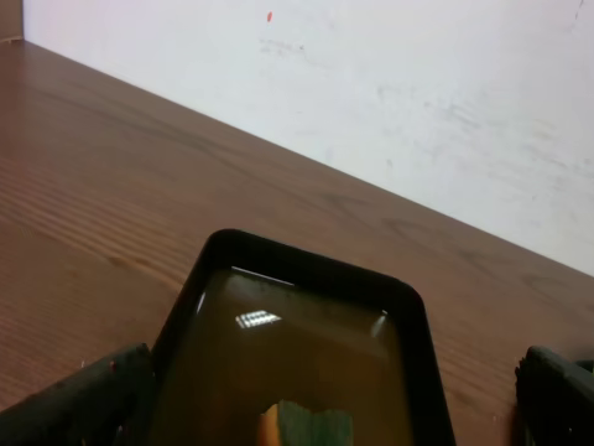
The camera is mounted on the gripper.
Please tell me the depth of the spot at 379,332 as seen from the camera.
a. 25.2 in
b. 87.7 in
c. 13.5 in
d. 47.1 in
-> c. 13.5 in
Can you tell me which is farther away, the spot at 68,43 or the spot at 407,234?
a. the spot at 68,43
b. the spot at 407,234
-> a. the spot at 68,43
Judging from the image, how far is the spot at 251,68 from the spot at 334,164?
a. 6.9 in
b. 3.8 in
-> a. 6.9 in
